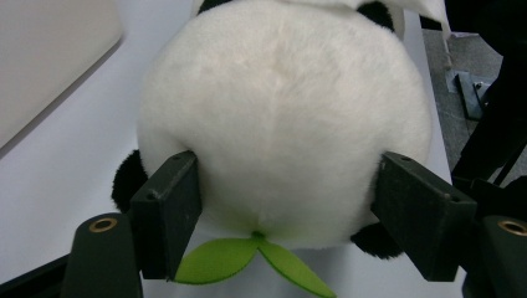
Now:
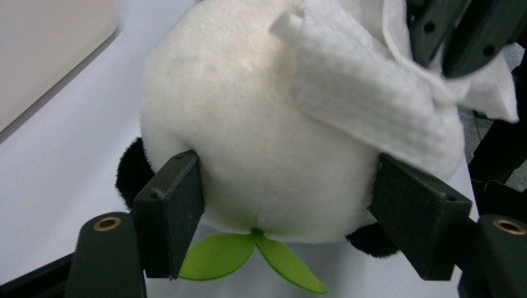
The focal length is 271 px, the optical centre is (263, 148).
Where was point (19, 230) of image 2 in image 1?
[23, 238]
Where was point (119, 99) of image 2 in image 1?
[116, 111]
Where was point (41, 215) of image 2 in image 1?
[44, 223]
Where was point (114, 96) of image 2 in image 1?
[112, 108]
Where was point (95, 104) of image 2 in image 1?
[93, 117]
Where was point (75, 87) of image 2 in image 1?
[73, 100]
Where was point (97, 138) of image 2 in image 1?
[96, 149]
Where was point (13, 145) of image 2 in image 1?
[14, 158]
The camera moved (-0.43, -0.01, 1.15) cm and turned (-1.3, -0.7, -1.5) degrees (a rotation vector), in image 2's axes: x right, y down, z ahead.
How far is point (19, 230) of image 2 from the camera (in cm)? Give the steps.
In image 1: (23, 238)
Lens distortion: small
Without the rotation = (23, 238) rotated by (1.3, 0.7, 1.5) degrees = (28, 224)
Shift in x = 28 - 19 = 9 px, too small to triangulate
Depth ~ 16.4 cm
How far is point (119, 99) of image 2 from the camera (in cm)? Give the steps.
In image 1: (116, 111)
Lens distortion: small
Without the rotation = (116, 111) rotated by (1.3, 0.7, 1.5) degrees = (121, 101)
Shift in x = 121 - 119 = 2 px, too small to triangulate
Depth ~ 22.8 cm
